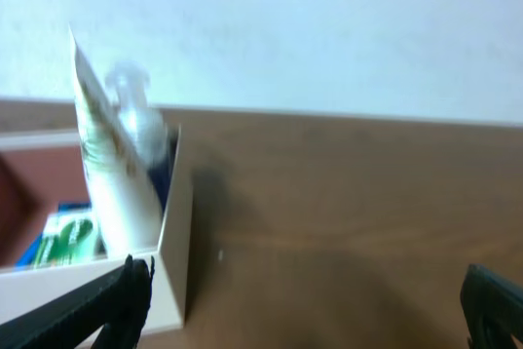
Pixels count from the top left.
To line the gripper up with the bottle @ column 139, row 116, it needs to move 5.7 inches left.
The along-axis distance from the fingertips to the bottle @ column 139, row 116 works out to 7.8 inches.
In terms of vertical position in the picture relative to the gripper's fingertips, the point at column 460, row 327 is further down.
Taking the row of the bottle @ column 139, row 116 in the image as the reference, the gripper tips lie below it.
